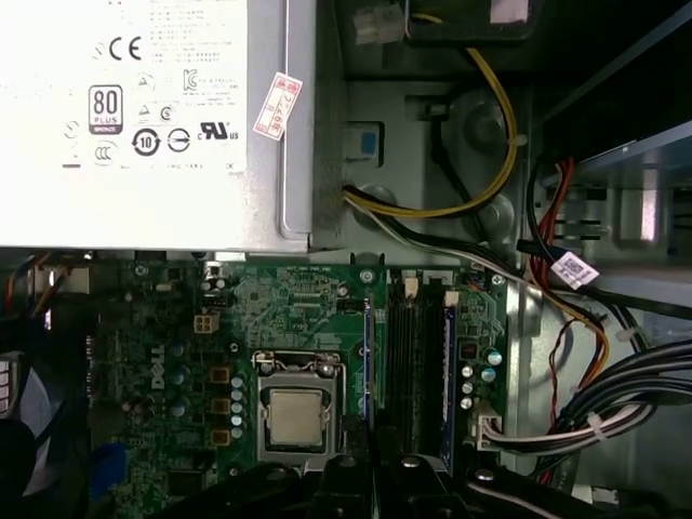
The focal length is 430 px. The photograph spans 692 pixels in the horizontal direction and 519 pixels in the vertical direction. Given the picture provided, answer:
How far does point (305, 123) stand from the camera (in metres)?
0.101

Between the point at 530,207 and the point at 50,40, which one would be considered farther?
the point at 530,207

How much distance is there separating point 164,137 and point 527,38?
90 millimetres

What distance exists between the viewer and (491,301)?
0.790ft

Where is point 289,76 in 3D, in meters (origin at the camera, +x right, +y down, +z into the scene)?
(-0.013, -0.044, 0.101)

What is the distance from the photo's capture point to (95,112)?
0.341 feet

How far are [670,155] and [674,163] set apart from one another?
0.020m

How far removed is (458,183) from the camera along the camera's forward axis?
0.246m

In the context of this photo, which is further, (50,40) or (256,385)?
(256,385)

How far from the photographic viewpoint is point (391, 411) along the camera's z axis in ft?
0.784

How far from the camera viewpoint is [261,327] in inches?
9.76

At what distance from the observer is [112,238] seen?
106 mm

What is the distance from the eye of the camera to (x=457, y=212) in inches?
8.45

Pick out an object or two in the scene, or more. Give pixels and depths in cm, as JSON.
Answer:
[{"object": "silver power supply", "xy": [142, 120], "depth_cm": 10.3}, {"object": "socket", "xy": [294, 415], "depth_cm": 24.2}]

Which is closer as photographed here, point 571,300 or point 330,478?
point 330,478

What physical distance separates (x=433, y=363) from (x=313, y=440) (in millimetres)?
81

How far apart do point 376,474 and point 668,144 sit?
13.9 centimetres

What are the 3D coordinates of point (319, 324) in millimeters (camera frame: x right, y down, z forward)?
(-14, 35, 246)
